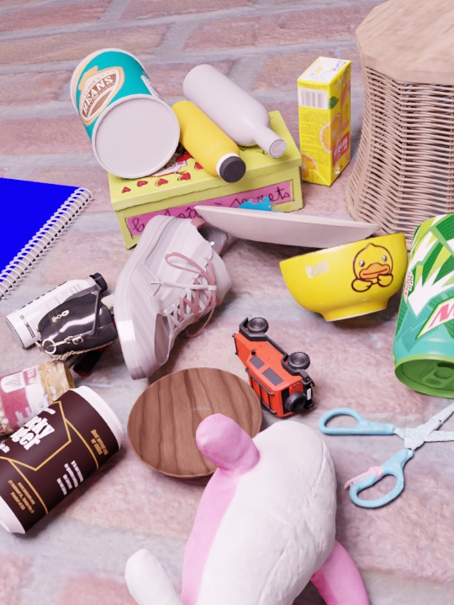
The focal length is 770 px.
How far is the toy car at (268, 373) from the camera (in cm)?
70.1
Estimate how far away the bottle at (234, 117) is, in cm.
89.2
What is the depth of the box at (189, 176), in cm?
92.4
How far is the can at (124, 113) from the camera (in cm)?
90.7
